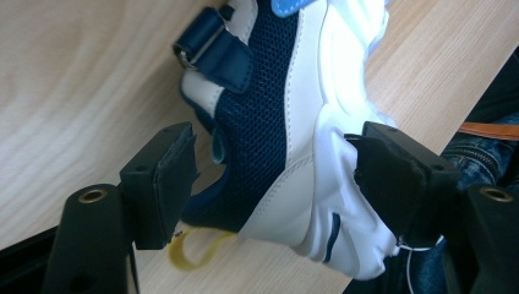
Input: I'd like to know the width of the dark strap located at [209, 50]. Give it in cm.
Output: ~2.1 cm
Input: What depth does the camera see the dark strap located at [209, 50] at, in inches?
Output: ~4.3 in
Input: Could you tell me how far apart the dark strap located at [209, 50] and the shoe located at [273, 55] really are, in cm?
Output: ~2.7 cm
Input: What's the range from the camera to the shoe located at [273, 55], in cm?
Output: ~11.3 cm
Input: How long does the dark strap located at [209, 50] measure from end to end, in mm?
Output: ~33 mm
